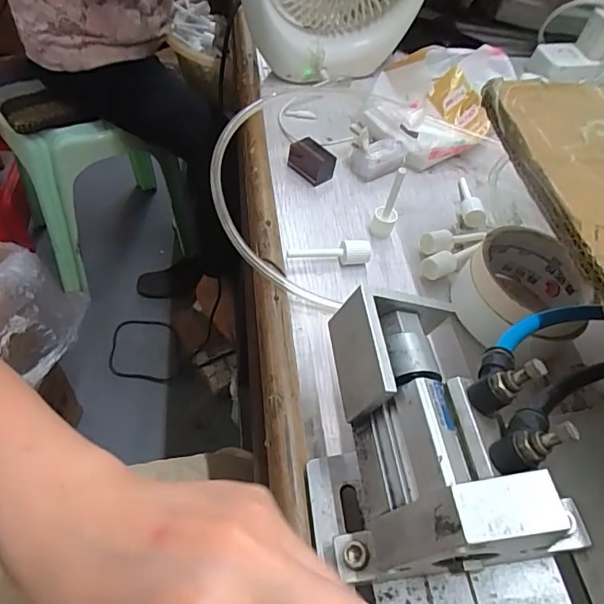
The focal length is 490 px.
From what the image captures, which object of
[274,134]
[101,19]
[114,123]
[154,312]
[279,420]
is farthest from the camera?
[154,312]

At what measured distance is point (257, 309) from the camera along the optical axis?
354 millimetres

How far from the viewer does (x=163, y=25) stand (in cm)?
84.4

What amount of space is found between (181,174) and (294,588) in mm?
1111

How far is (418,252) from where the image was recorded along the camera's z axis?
0.405 meters

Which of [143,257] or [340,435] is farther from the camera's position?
[143,257]

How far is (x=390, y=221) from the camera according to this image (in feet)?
1.313

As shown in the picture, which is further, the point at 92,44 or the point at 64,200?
the point at 64,200

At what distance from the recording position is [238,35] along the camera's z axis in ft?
2.046

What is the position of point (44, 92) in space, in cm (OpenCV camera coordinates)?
(-48.0, -38.9, 88.2)

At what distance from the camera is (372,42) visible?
53.9 centimetres

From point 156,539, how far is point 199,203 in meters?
1.088

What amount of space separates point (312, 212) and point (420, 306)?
17.8cm

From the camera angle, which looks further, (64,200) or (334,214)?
(64,200)

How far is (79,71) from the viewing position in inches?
31.27

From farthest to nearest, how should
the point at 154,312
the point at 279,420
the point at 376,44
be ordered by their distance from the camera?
the point at 154,312 → the point at 376,44 → the point at 279,420

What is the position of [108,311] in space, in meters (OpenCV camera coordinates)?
(-0.471, 0.021, 1.178)

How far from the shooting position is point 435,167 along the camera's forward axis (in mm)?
479

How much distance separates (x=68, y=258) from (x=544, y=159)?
3.392ft

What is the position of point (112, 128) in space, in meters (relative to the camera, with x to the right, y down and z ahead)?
(-0.356, -0.325, 0.897)

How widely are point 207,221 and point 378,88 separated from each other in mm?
763

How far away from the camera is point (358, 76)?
56.3cm

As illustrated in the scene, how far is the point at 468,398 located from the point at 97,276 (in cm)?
121.5
